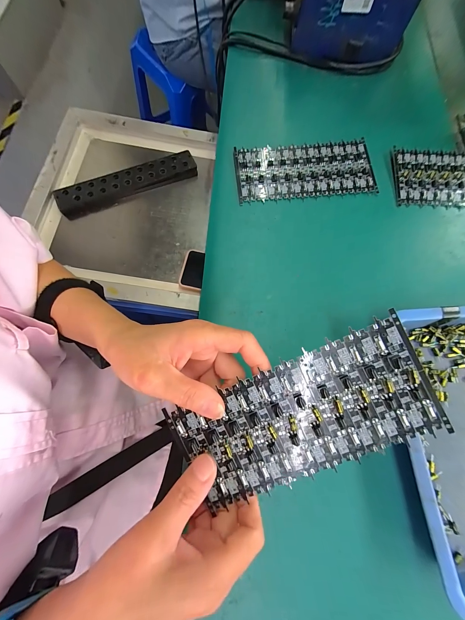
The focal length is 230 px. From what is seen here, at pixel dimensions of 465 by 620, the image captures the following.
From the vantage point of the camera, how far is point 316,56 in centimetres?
33.7

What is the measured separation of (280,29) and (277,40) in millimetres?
16

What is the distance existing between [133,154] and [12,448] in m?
0.609

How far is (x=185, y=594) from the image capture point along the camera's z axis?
117mm

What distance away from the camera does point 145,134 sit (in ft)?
1.749

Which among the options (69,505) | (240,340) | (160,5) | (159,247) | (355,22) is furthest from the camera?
(160,5)

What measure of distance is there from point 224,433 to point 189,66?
98.1cm

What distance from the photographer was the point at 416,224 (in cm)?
27.2

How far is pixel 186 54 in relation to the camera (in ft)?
2.178

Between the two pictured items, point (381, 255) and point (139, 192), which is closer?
point (381, 255)

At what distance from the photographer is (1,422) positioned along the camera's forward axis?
16.4 centimetres

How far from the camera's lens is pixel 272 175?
27.9 cm

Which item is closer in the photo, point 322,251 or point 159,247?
point 322,251

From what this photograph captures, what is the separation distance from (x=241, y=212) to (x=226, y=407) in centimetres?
22.3

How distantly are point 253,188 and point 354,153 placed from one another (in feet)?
0.447

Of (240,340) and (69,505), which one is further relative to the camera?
(69,505)

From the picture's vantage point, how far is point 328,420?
0.493 ft

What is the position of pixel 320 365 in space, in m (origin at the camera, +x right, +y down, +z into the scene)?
(0.057, 0.036, 0.149)

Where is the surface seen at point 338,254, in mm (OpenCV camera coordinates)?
(137, -72, 301)

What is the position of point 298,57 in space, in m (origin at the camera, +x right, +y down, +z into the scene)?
(0.096, -0.367, 0.339)

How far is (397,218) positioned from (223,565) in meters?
0.350

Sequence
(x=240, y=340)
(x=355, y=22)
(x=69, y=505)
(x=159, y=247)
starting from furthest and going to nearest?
1. (x=159, y=247)
2. (x=355, y=22)
3. (x=69, y=505)
4. (x=240, y=340)

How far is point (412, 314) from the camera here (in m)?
0.209
